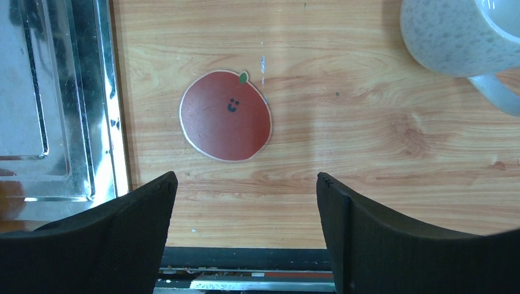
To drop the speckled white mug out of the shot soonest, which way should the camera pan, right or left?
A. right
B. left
B
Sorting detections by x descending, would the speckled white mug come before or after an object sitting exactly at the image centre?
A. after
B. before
B
